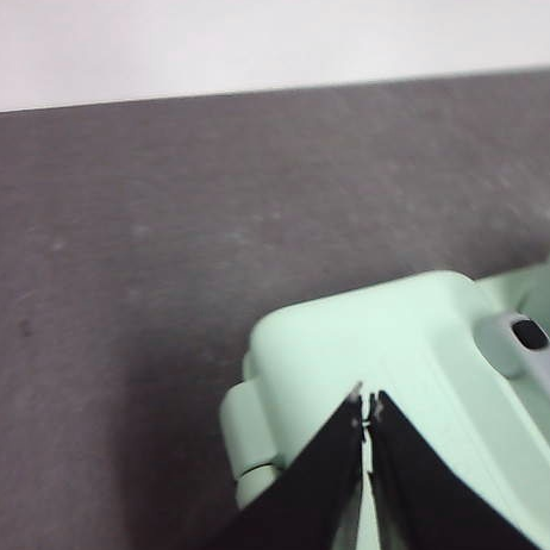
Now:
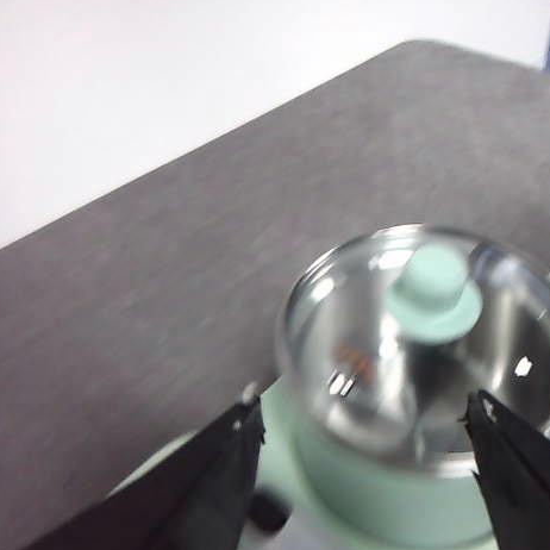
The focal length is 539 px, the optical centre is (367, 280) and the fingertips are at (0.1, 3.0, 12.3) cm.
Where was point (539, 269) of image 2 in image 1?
out of view
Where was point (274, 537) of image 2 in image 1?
[533, 352]
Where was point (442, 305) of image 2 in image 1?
out of view
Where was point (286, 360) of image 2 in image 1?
out of view
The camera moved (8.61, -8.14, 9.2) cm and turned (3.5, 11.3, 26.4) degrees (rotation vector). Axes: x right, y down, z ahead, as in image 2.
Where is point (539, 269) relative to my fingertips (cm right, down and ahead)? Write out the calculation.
In image 1: out of view, so can't triangulate
Depth ≈ 31.7 cm
Right of the camera = (x - centre x) × depth / focal length = (539 - 367) × 31.7 / 539 = 10.1 cm
Down from the camera = (y - centre y) × depth / focal length = (269 - 280) × 31.7 / 539 = -0.6 cm
From the fingertips = (right, down, depth) - fingertips = (10.1, -0.6, 31.7) - (0.1, 3.0, 12.3) = (10.0, -3.6, 19.4) cm
Between the fingers? no
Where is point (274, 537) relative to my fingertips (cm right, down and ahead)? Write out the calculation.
In image 1: (533, 352)
Lens distortion: small
Without the rotation = (533, 352) rotated by (-3.5, -11.3, -26.4) degrees = (447, 326)
Disparity in y = 326 - 537 = -211 px
Pixels from centre = 326 - 280 = 46 px
Depth = (focal length × move down - pixels from centre × move ahead) / disparity = (539 × (-8.14) - 46 × 9.2) / (-211) = (-4387.46 - 423.2) / (-211) = -4810.66 / (-211) = 22.8 cm
Right of the camera = (x - centre x) × depth / focal length = (274 - 367) × 22.8 / 539 = -3.9 cm
Down from the camera = (y - centre y) × depth / focal length = (537 - 280) × 22.8 / 539 = 10.9 cm
From the fingertips = (right, down, depth) - fingertips = (-3.9, 10.9, 22.8) - (0.1, 3.0, 12.3) = (-4.0, 7.9, 10.5) cm
Between the fingers? no
